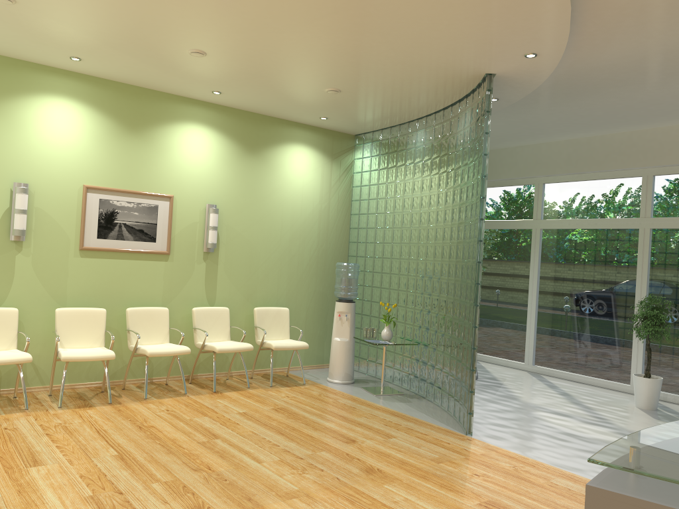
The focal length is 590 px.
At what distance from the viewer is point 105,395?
6.07 m

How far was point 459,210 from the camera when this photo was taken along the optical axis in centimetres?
621

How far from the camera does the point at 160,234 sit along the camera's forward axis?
6.80m

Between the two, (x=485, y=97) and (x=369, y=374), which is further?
(x=369, y=374)

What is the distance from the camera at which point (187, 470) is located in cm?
414

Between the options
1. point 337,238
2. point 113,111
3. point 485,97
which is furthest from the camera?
point 337,238

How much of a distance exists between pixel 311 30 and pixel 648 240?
5505 mm

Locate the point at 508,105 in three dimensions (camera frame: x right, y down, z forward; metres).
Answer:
(1.86, -1.64, 6.47)

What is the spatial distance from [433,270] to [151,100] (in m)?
3.76

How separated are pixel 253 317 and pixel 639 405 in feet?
15.8

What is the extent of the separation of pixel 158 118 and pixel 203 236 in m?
1.46

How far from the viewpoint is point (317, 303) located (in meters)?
8.20

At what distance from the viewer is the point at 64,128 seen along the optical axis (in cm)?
615

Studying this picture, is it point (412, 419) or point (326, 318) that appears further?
point (326, 318)

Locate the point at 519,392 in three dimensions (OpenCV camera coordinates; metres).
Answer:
(2.28, 1.75, 7.44)

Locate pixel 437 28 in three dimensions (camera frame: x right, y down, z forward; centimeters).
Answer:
(75, -172, 446)

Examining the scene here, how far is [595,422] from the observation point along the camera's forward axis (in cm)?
618

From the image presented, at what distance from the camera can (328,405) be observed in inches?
244

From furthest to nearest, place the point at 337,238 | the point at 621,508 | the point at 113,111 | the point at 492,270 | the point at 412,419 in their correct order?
1. the point at 492,270
2. the point at 337,238
3. the point at 113,111
4. the point at 412,419
5. the point at 621,508

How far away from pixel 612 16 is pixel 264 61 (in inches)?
116

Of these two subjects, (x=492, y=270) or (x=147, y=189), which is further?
(x=492, y=270)

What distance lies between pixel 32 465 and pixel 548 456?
398 centimetres

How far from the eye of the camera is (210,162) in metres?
7.15
